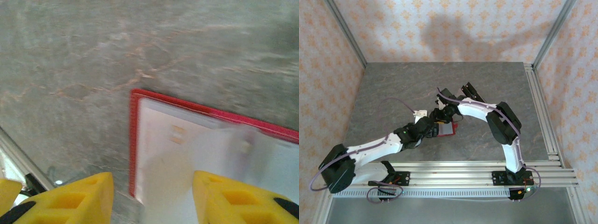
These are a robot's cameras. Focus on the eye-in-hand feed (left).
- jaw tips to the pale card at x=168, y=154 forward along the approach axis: 1.3 inches
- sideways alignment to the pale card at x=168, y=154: right by 0.5 inches
